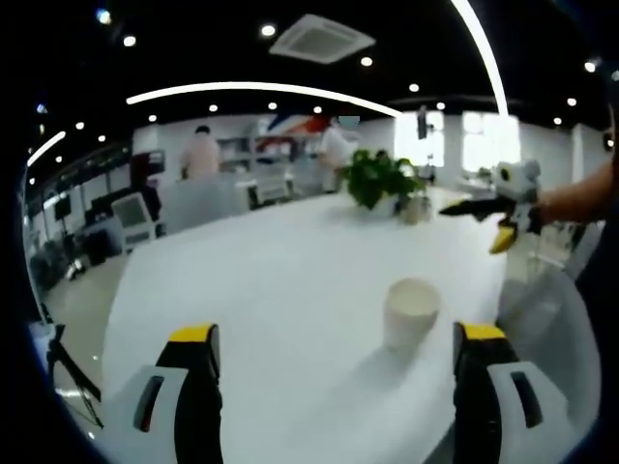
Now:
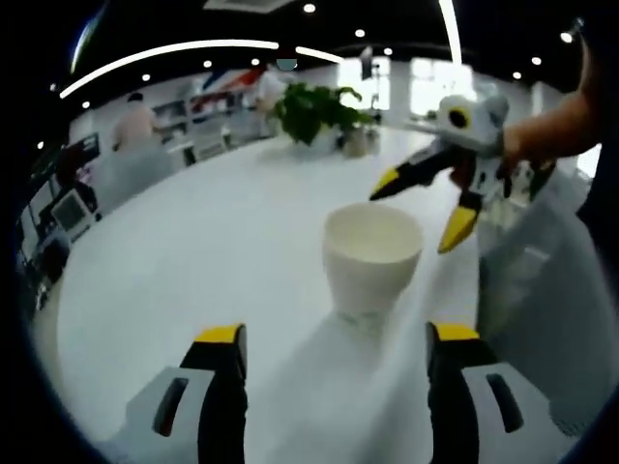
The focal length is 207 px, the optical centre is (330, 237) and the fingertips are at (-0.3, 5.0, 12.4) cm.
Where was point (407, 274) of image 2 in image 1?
[431, 322]
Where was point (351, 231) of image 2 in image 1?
[402, 295]
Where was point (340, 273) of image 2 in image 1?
[391, 316]
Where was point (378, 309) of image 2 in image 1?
[411, 343]
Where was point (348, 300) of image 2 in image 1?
[393, 336]
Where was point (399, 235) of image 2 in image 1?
[427, 298]
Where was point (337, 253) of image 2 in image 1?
[390, 303]
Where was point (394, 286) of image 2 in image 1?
[421, 327]
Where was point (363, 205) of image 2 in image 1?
[411, 277]
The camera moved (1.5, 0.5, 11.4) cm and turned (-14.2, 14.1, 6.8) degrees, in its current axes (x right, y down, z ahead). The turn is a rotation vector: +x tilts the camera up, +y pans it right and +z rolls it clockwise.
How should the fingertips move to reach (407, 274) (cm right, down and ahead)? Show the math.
Same point in image 1: (431, 322)
Lens distortion: too large to triangulate
Depth ≈ 13.3 cm
Right of the camera ≈ 5.3 cm
Down from the camera ≈ 2.5 cm
Offset = (right, down, depth) − fingertips = (5.3, 2.5, 13.3) − (-0.3, 5.0, 12.4) = (5.6, -2.5, 0.9) cm
If I closed now, would that point be between the fingertips? no
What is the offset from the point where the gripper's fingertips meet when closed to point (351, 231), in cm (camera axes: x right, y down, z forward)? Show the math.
Same point in image 1: (402, 295)
Lens distortion: small
Corrected for the turn = (402, 295) rotated by (14.2, -14.1, -6.8) degrees = (350, 235)
Shift in y = 235 − 231 = 4 px, too small to triangulate
Depth ≈ 15.1 cm
Right of the camera = (x − centre x) × depth / focal length = (351 − 330) × 15.1 / 207 = 1.5 cm
Down from the camera = (y − centre y) × depth / focal length = (231 − 237) × 15.1 / 207 = -0.4 cm
Offset = (right, down, depth) − fingertips = (1.5, -0.4, 15.1) − (-0.3, 5.0, 12.4) = (1.8, -5.4, 2.7) cm
If I closed now, would that point be between the fingertips? no
